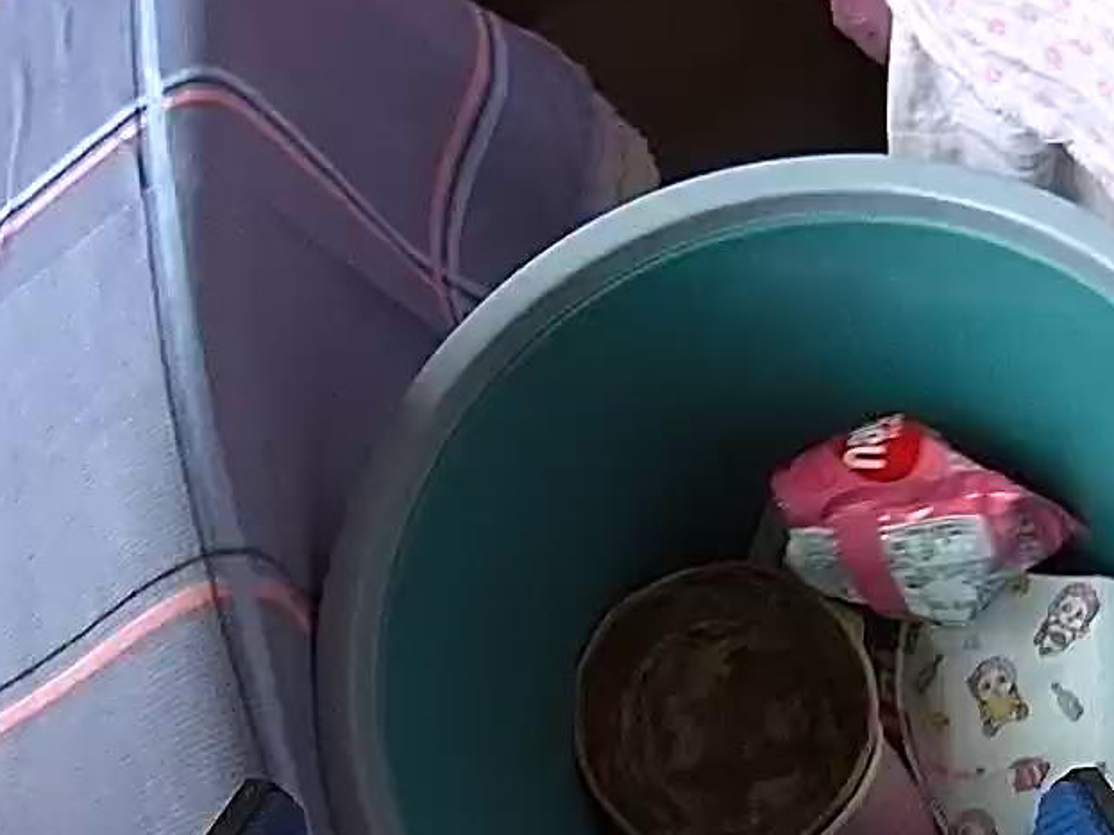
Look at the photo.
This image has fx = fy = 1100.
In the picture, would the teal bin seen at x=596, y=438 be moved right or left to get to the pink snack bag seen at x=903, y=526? right
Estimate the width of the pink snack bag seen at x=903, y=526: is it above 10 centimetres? no
